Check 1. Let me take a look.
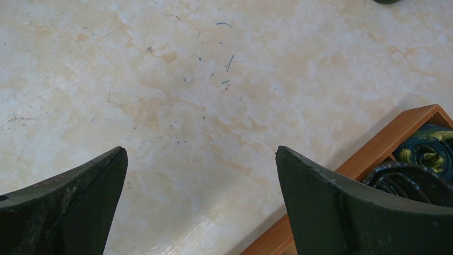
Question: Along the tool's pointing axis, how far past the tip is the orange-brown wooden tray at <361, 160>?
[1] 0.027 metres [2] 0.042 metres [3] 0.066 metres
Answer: 3

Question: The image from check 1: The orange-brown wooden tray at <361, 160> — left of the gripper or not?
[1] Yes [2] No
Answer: 2

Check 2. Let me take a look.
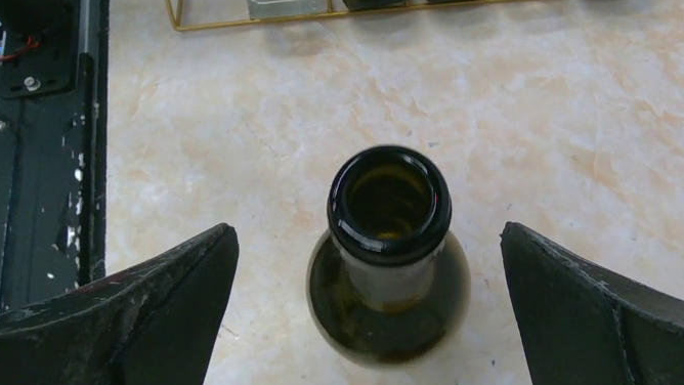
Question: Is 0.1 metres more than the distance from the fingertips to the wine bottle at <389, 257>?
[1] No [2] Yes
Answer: 2

